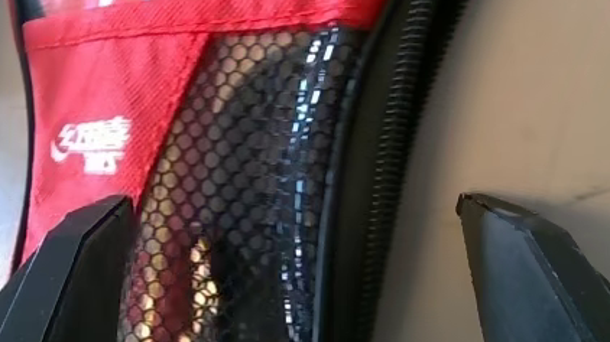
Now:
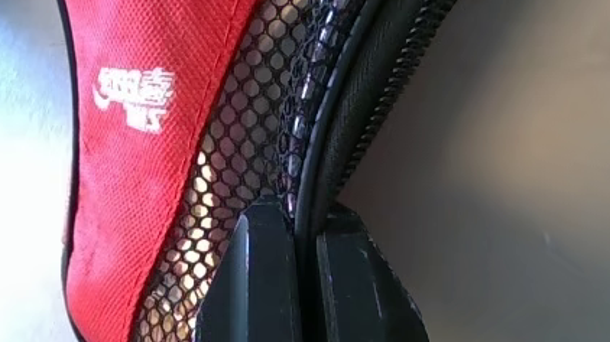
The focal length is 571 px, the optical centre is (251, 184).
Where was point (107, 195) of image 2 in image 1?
hidden
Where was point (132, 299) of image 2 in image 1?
out of view
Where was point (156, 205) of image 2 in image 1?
hidden
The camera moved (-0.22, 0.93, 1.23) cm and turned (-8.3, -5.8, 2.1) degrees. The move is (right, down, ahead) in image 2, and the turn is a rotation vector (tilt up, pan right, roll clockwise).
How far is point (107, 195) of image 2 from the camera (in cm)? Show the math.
Same point in image 1: hidden, so can't triangulate
Depth ≈ 15.1 cm
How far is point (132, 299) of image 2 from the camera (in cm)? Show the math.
Same point in image 1: out of view, so can't triangulate
Depth ≈ 14.5 cm
